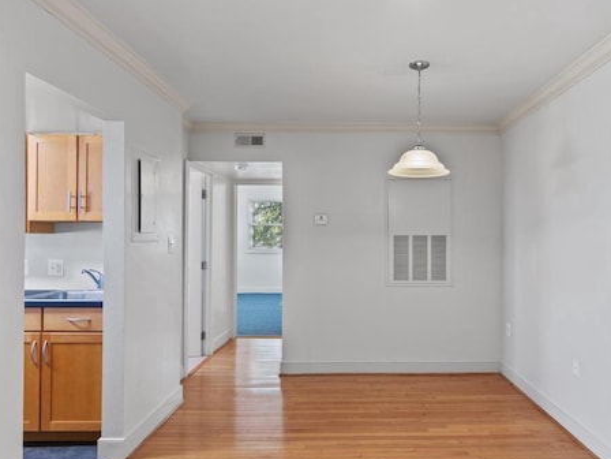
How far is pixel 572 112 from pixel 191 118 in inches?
133

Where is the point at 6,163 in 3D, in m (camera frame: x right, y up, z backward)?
(-1.20, 0.27, -2.10)

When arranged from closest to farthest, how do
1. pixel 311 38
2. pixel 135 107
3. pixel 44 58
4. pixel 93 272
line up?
pixel 44 58
pixel 311 38
pixel 135 107
pixel 93 272

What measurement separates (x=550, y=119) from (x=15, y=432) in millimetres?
3800

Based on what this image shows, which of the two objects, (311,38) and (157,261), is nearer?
(311,38)

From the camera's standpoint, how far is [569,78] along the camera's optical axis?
3191 millimetres

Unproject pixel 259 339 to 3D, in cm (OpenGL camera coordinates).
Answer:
(-60, -149, -665)

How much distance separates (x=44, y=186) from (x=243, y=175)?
2903 millimetres

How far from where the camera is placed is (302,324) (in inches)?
195

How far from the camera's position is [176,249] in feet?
13.3

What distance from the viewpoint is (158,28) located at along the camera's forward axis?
2772 millimetres

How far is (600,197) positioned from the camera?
9.28ft

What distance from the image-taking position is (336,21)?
2597 millimetres

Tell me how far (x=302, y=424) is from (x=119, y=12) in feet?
9.51

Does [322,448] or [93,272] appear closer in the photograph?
[322,448]

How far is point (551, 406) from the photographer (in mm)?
3535

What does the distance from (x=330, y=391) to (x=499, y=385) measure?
5.17ft

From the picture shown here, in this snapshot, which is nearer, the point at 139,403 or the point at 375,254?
the point at 139,403

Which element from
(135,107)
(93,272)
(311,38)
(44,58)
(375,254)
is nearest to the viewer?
(44,58)

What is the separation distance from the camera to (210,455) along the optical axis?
125 inches

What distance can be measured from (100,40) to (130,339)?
1.79 meters

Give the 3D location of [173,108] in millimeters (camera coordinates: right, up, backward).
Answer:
(-1048, 972, -4059)

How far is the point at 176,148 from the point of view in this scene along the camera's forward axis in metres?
4.13
